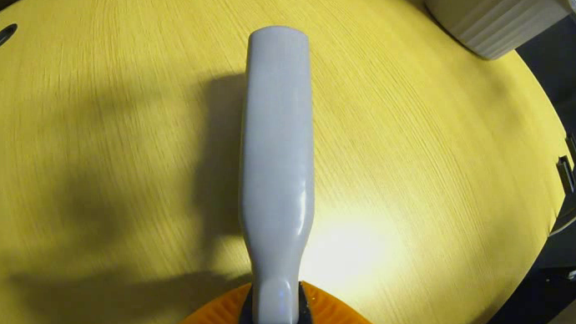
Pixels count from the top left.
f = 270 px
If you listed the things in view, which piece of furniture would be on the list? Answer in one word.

Table

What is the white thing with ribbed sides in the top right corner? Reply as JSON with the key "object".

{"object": "container"}

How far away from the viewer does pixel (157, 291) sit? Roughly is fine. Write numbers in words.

One hundred forty millimetres.

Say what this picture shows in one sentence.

A long, smooth grey handle-like object is seen from above over a rounded yellow table, with something orange at the bottom edge and part of a white ribbed container in the top right corner.

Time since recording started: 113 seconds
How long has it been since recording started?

It has been 113 seconds since recording started.

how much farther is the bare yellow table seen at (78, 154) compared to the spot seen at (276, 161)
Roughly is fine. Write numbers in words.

Fifty-one millimetres.

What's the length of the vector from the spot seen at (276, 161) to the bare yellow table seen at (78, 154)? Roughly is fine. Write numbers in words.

One hundred fifty-nine millimetres.

